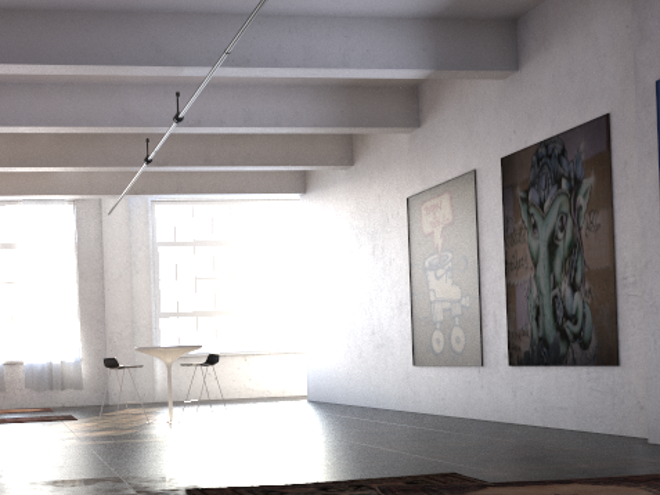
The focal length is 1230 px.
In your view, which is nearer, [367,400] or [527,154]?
[527,154]

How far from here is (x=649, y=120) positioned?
9.42m

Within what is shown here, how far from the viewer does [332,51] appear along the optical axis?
38.7 ft

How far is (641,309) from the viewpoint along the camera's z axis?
996cm

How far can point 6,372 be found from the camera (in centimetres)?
2168

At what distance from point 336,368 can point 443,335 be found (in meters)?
4.78

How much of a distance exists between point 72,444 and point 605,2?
6220 millimetres

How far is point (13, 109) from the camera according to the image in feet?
45.4

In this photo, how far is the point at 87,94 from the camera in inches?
554

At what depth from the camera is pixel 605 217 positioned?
10534 millimetres

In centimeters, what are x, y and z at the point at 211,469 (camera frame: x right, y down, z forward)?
(-83, 154, 840)

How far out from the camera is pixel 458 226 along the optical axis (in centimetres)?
1382

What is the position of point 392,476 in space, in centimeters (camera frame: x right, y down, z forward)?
(39, 142, 752)

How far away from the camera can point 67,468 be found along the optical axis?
8903mm

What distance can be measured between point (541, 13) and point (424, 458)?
495cm

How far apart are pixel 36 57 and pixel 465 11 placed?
403cm

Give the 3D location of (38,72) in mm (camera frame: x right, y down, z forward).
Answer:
(-2696, -1608, 11355)

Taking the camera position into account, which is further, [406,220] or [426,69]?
[406,220]

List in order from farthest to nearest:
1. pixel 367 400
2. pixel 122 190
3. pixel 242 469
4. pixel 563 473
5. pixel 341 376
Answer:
pixel 122 190, pixel 341 376, pixel 367 400, pixel 242 469, pixel 563 473

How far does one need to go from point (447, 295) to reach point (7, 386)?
1053 centimetres

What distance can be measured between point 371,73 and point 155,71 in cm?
209

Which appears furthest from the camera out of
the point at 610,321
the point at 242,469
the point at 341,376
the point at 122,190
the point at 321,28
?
the point at 122,190

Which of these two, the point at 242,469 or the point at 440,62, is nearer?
the point at 242,469
